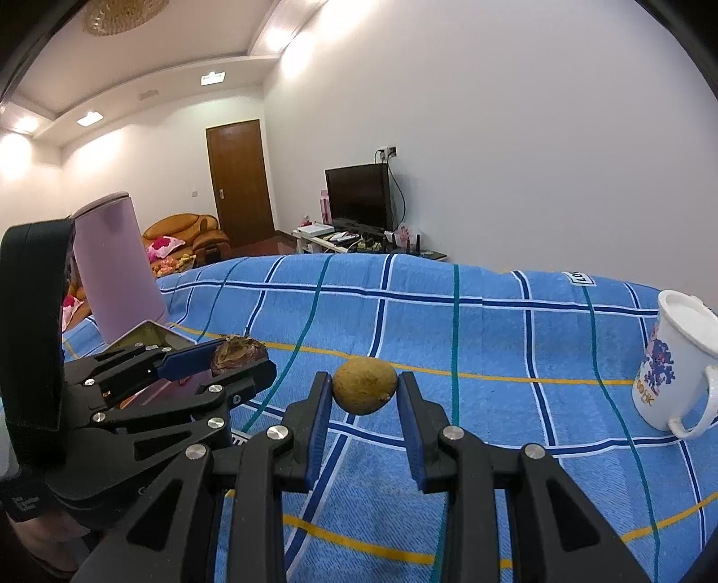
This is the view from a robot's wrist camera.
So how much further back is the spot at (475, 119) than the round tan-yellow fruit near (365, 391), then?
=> 89.1cm
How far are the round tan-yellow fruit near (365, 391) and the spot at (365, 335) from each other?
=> 16.8cm
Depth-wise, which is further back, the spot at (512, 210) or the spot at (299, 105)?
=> The spot at (299, 105)
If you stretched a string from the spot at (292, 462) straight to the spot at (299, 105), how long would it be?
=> 326.4cm
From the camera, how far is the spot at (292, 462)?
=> 6.8cm
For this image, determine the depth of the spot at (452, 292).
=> 26.9cm
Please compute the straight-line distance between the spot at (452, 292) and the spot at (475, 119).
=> 123.4cm
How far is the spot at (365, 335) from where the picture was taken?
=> 27.7cm
